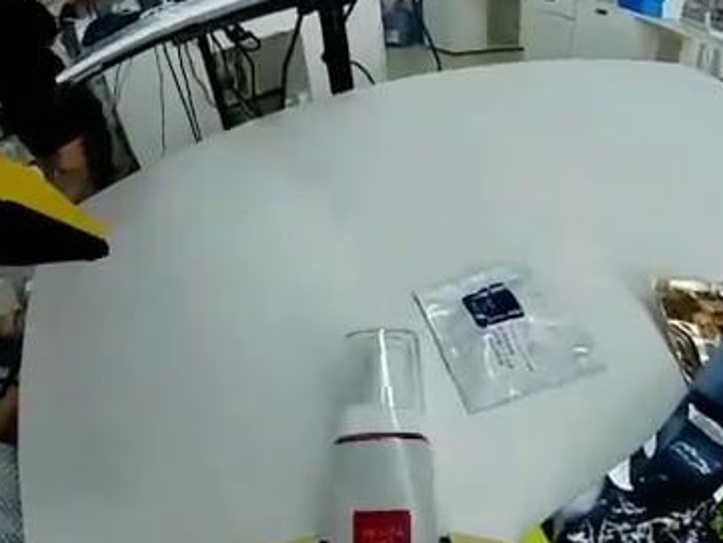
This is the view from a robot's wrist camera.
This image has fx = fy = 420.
Prompt: camera to the spot at pixel (399, 233) distance pls
Options: 0.314 metres | 0.222 metres
Response: 0.222 metres

Prompt: what is distance of the spot at pixel (527, 225) to the camera
Options: 0.143 metres | 0.218 metres
Response: 0.218 metres

Prompt: is the spot at pixel (661, 533) more distant from the lens than the spot at pixel (647, 231)
Options: Yes | No
Response: No

Prompt: What's the as-the-crow-flies distance from the spot at pixel (647, 231) to the spot at pixel (503, 99)?
Options: 0.395 metres | 0.221 metres
Response: 0.221 metres

Prompt: Which is at less depth: the spot at pixel (503, 99) or the spot at pixel (235, 191)?
Options: the spot at pixel (235, 191) | the spot at pixel (503, 99)
Response: the spot at pixel (235, 191)

